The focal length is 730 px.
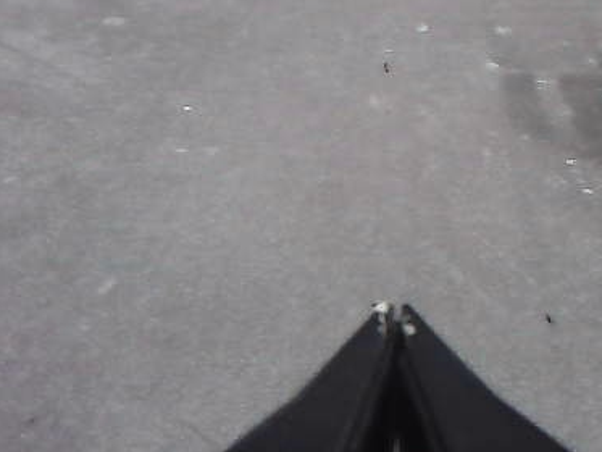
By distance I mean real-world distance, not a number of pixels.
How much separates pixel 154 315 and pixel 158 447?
0.214 feet

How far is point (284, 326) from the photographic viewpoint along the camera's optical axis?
0.987 ft

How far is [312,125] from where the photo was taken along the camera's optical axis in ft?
1.424

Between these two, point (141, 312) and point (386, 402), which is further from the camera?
point (141, 312)

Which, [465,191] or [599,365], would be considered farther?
[465,191]

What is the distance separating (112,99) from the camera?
46.3 centimetres

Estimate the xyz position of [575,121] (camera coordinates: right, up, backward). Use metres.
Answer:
(0.168, 0.064, -0.432)

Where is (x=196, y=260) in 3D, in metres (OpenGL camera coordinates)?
(-0.046, -0.015, -0.337)

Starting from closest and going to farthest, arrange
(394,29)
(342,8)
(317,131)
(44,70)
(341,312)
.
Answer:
1. (341,312)
2. (317,131)
3. (44,70)
4. (394,29)
5. (342,8)

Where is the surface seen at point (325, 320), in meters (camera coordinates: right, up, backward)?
(0.010, -0.039, -0.303)

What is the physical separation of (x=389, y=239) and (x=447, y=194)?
0.050 meters

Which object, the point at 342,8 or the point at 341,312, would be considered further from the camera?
the point at 342,8

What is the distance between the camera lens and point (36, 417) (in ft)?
0.893

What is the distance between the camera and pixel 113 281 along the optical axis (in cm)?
32.8

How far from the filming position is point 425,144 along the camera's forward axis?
0.414 m

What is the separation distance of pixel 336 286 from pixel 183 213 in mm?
92

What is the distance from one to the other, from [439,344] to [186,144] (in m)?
0.327

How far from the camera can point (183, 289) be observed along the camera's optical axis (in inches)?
12.66

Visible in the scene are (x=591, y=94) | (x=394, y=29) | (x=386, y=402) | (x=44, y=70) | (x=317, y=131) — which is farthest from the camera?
(x=394, y=29)

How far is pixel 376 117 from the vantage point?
44.0cm

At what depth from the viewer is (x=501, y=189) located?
374 mm

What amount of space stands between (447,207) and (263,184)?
9.6 cm

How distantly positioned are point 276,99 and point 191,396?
235mm
